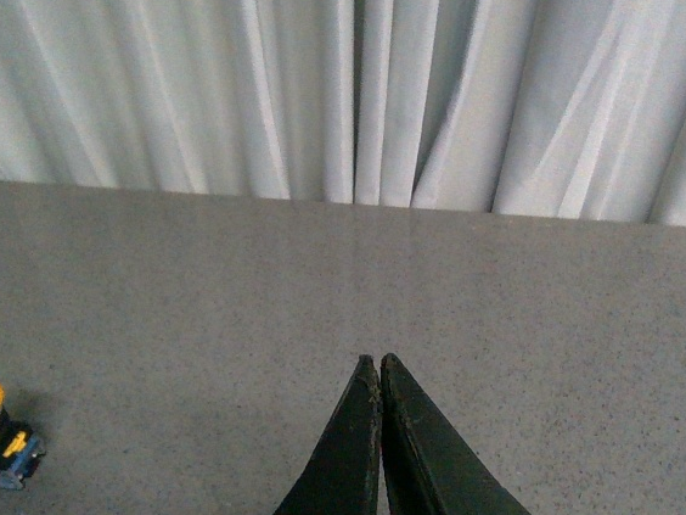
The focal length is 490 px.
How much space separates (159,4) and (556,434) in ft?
1.897

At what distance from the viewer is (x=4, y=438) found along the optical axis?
11.70 inches

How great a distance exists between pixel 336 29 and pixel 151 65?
229 mm

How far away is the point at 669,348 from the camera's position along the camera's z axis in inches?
16.12

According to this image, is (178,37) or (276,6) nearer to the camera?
(276,6)

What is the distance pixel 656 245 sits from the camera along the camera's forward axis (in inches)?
21.27

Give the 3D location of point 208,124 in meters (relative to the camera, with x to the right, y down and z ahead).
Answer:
(-0.177, -0.174, 0.635)

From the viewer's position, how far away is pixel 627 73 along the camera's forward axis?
47.6 centimetres

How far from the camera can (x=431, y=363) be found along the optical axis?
0.401m

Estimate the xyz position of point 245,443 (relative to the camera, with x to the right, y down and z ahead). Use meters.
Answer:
(-0.069, 0.131, 0.339)

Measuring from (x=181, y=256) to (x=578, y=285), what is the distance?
42.0cm

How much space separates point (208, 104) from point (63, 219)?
23.7 cm

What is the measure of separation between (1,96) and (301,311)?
54.2cm

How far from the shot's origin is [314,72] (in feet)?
1.838

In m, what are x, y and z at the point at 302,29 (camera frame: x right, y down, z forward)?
(-0.046, -0.254, 0.539)

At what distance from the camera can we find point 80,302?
47.2 cm

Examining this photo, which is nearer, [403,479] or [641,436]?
[403,479]

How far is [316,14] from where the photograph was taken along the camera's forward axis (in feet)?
1.696

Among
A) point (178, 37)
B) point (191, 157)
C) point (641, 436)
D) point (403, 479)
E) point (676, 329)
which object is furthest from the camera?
point (191, 157)

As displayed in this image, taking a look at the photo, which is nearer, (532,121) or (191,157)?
(532,121)

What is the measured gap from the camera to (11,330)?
1.441 feet

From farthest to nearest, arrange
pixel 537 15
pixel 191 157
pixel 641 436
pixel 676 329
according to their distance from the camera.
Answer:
pixel 191 157 → pixel 537 15 → pixel 676 329 → pixel 641 436

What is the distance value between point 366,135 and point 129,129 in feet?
1.072
